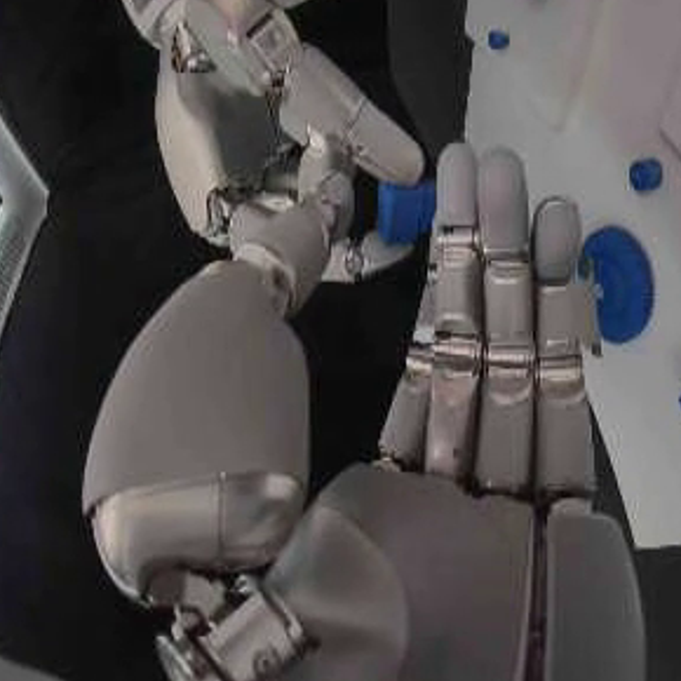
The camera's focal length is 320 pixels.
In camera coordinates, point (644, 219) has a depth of 12.2 cm.
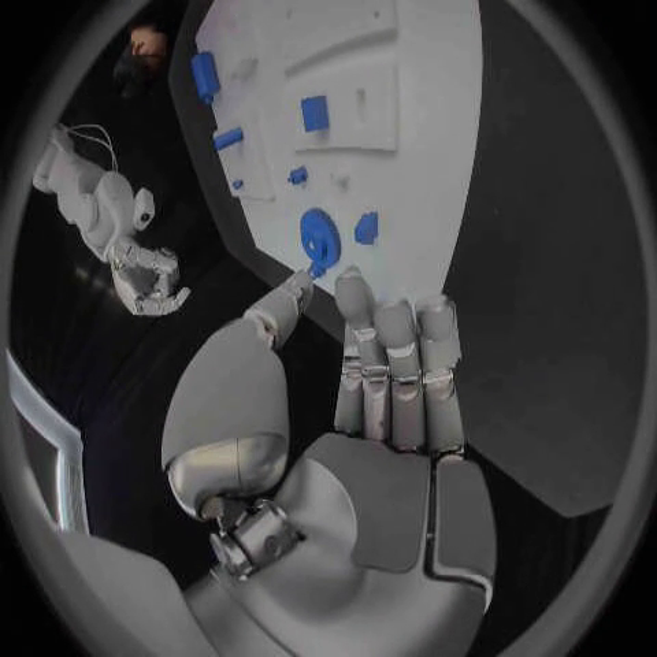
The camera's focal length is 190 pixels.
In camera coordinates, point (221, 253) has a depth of 119.1 cm.
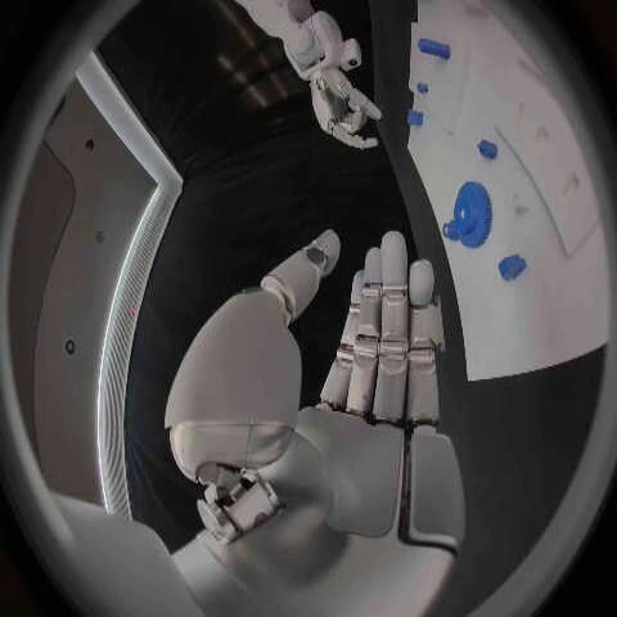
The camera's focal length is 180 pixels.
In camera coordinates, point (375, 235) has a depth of 70.3 cm.
